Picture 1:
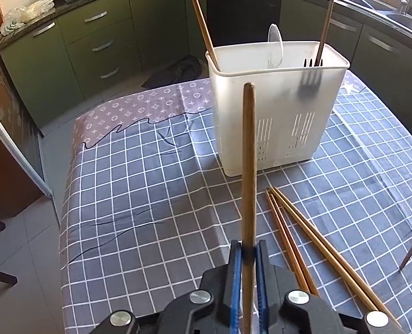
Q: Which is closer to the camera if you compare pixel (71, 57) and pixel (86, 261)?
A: Pixel (86, 261), by the look of it.
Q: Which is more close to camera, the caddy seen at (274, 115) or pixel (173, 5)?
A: That would be the caddy seen at (274, 115).
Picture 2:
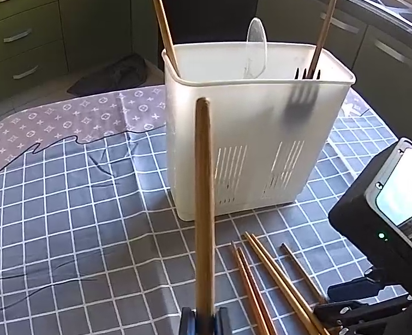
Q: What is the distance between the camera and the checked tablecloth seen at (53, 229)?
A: Looks like 305 millimetres.
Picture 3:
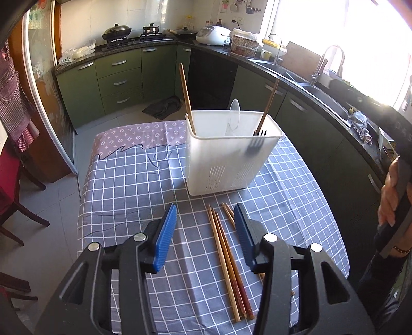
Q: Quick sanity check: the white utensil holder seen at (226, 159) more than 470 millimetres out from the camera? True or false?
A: false
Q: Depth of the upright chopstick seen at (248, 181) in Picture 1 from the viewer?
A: 124 millimetres.
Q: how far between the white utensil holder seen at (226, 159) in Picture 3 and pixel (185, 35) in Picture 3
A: Estimated: 1842 millimetres.
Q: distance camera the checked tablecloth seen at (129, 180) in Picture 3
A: 313 millimetres from the camera.
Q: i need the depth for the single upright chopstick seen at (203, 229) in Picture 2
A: Somewhere near 123 millimetres.
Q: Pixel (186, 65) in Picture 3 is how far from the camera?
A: I'd estimate 1339 millimetres.
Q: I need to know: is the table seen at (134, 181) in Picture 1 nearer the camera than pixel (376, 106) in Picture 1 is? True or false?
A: true
